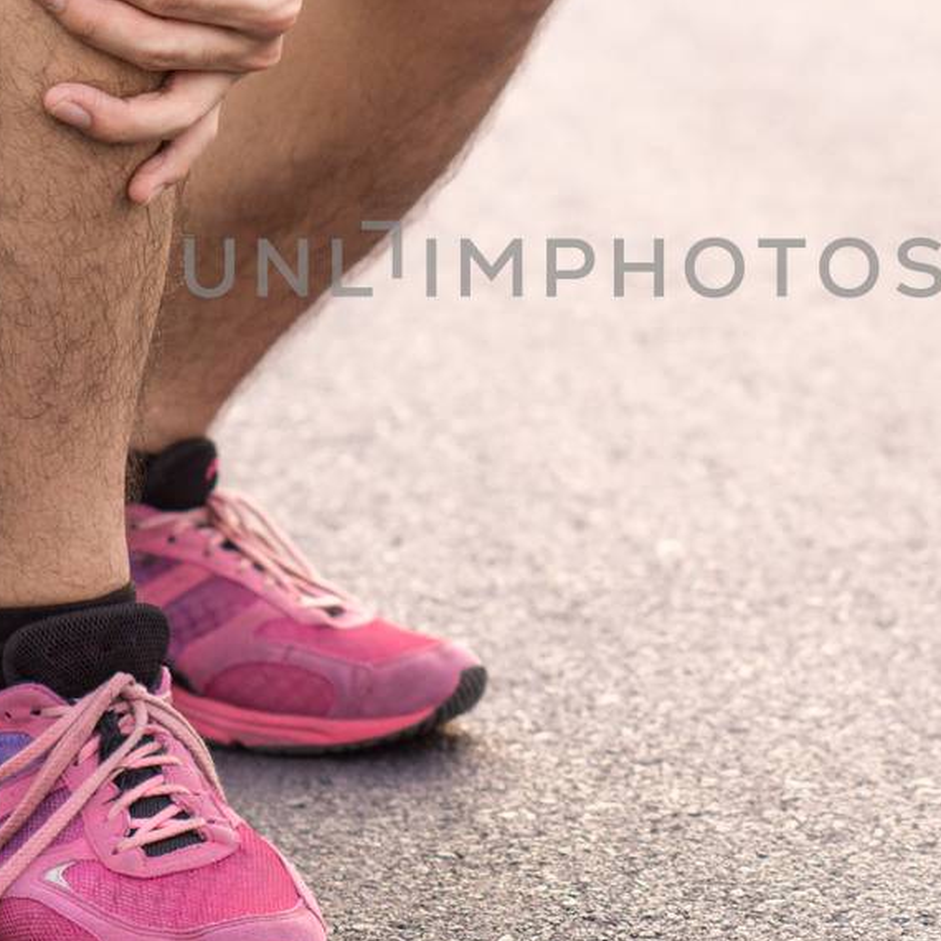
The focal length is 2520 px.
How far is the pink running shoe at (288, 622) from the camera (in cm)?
196.2
